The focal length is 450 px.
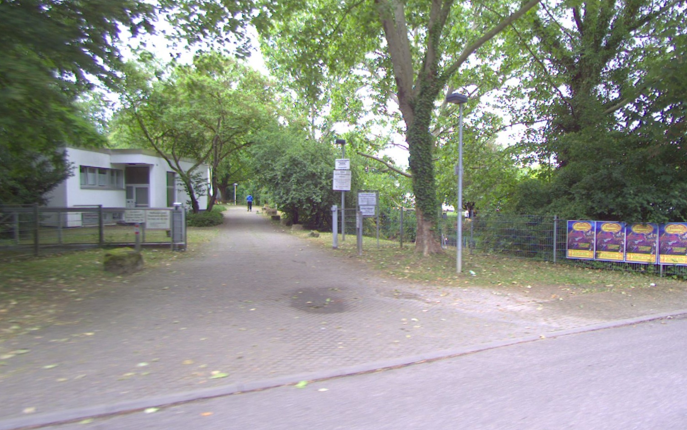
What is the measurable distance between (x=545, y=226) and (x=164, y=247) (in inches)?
461

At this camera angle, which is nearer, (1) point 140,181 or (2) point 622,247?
(2) point 622,247

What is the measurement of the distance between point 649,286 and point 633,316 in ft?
9.64

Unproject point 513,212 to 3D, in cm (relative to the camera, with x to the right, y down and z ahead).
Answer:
(558, -8, 1458)

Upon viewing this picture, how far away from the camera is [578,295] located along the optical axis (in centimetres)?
835

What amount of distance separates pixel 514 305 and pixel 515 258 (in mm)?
5290

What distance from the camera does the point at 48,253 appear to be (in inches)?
475

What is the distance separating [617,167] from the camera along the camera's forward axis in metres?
12.0

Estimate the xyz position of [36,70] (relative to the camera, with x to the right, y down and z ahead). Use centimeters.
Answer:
(-326, -147, 496)

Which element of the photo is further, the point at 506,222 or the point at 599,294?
the point at 506,222

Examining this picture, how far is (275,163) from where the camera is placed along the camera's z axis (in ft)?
75.3

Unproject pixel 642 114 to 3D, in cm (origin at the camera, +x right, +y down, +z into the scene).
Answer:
(705, -227, 1037)

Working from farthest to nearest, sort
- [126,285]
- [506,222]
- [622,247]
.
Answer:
1. [506,222]
2. [622,247]
3. [126,285]

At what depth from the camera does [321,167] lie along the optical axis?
23.5 metres

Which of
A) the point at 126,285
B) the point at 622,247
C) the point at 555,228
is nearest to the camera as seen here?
the point at 126,285

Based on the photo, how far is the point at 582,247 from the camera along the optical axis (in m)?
12.1

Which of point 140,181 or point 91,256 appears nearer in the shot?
point 91,256

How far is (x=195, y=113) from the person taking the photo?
29.9m

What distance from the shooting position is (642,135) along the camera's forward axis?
36.3 feet

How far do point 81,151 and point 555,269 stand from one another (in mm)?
24192

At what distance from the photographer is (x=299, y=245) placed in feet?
52.3

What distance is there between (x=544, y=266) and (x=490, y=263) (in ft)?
5.14

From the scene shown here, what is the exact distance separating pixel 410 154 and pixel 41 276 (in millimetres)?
8636
